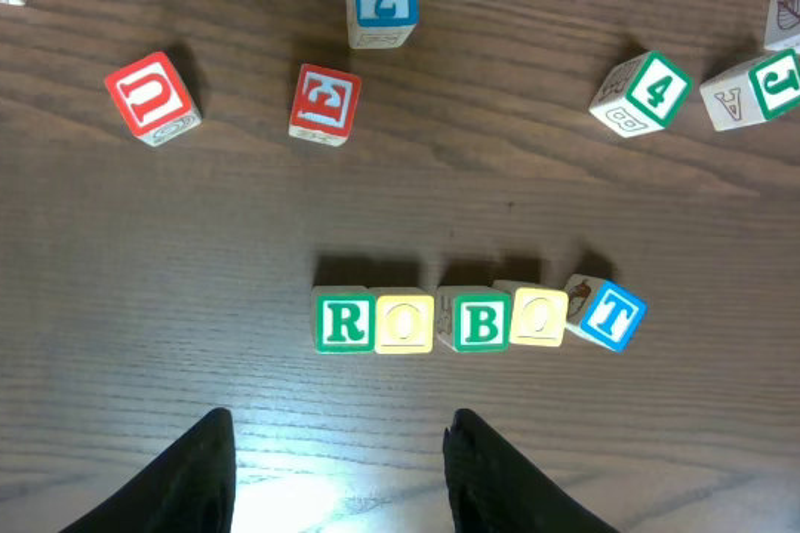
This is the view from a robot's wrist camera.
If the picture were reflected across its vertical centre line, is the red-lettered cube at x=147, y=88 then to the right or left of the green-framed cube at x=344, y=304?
right
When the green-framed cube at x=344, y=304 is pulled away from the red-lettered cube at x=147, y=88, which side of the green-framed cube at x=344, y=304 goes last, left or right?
left
